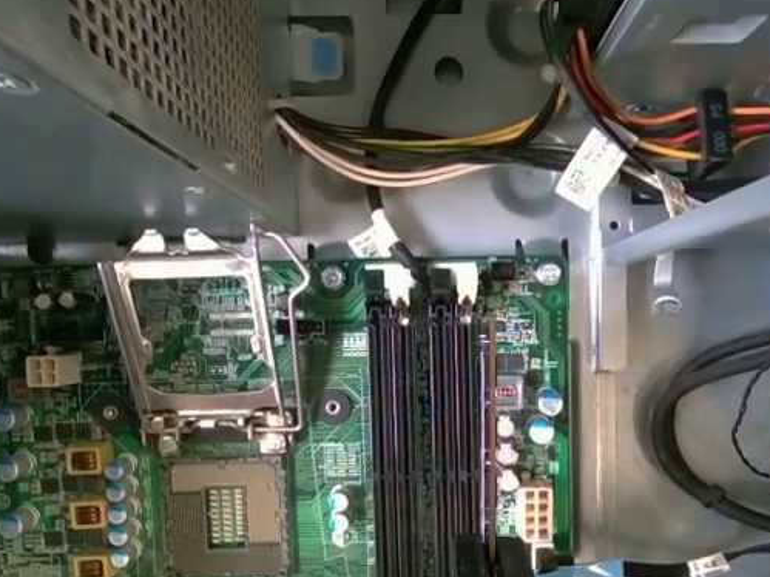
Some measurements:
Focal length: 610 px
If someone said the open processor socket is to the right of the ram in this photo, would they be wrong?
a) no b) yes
b
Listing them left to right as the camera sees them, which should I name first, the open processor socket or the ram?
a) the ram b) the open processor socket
b
